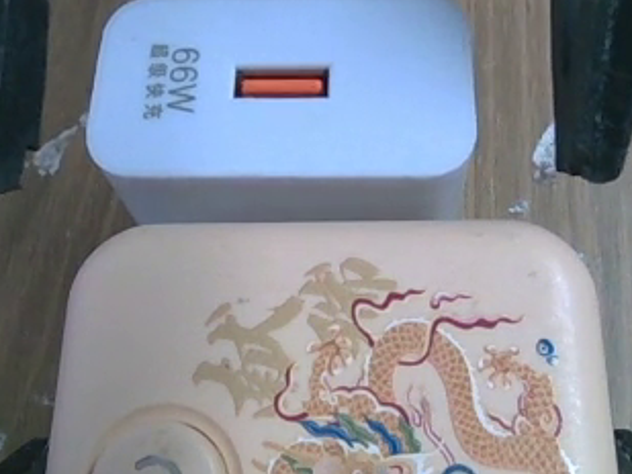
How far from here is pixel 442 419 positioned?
77mm

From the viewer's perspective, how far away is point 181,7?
10.9cm

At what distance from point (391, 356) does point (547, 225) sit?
0.370ft

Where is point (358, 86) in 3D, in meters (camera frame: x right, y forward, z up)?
(0.006, 0.102, 0.019)

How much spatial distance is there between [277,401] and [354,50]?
0.049m

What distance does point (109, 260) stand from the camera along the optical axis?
8.6 centimetres

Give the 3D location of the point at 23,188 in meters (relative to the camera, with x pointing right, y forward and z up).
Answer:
(-0.070, 0.192, 0.012)

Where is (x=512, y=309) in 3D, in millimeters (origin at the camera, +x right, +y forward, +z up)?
(20, 81, -7)

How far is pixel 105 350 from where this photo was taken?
0.269 feet

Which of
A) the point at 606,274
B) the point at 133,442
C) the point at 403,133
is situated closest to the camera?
the point at 133,442

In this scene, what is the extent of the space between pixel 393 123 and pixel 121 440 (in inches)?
1.95

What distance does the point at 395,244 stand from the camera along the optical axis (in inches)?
3.31

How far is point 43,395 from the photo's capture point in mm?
173

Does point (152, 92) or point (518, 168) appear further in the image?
point (518, 168)

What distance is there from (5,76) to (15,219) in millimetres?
80

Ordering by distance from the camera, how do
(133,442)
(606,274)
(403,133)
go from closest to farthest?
(133,442)
(403,133)
(606,274)

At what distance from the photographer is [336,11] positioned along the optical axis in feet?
0.351

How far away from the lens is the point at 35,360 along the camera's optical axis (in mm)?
176

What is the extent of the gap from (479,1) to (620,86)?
0.121 metres

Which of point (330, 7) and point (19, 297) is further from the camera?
point (19, 297)

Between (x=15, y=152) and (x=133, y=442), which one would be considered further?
(x=15, y=152)

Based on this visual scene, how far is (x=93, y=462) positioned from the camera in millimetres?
78

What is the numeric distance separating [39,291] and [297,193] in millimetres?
101
